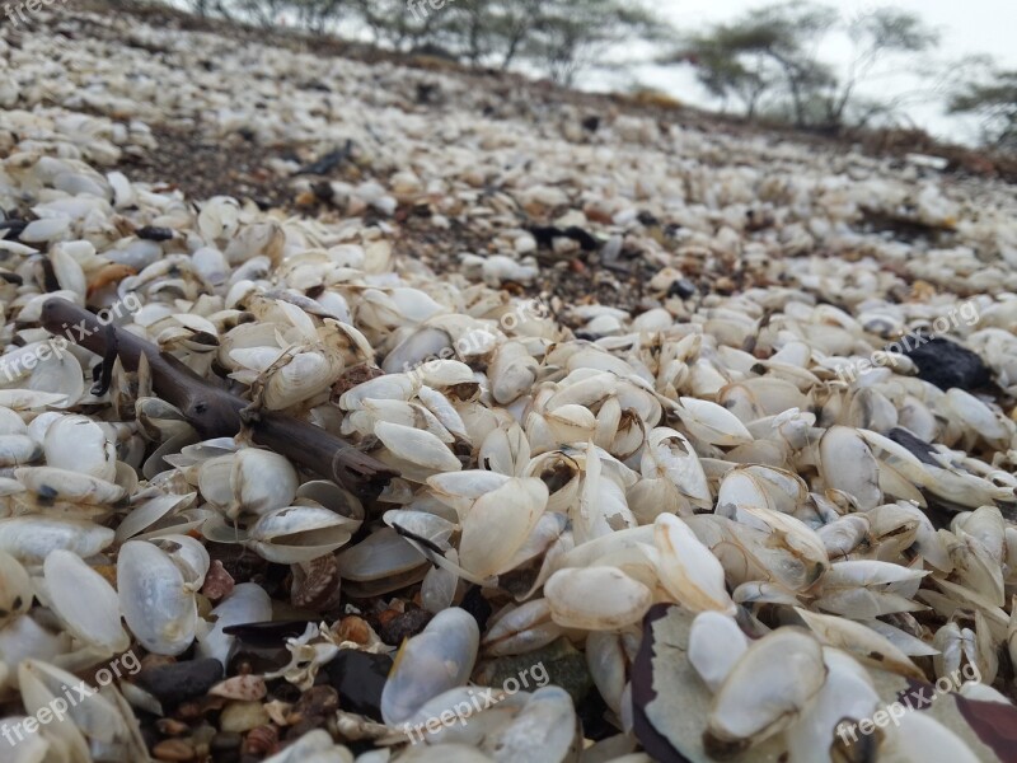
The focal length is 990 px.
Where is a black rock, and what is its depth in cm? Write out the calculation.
Location: (943, 363)
Edge pixels: (894, 342), (990, 382)
Apparent size = √((990 − 894)² + (382 − 342)²) = 104 px
Physical size ≈ 3.8 cm
Distance = focal length × physical size / apparent size = 990 × 3.8 / 104 = 36.2 cm
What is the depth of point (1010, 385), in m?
0.366
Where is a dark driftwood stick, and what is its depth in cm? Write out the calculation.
Location: (223, 403)
Edge pixels: (42, 309), (383, 487)
Apparent size = √((383 − 42)² + (487 − 309)²) = 385 px
Physical size ≈ 9.1 cm
Distance = focal length × physical size / apparent size = 990 × 9.1 / 385 = 23.4 cm
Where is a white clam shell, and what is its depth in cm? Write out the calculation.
Location: (155, 599)
Edge pixels: (131, 541), (178, 654)
Apparent size = √((178 − 131)² + (654 − 541)²) = 122 px
Physical size ≈ 2.3 cm
Distance = focal length × physical size / apparent size = 990 × 2.3 / 122 = 18.7 cm
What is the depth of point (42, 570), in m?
0.188
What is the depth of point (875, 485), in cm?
24.8
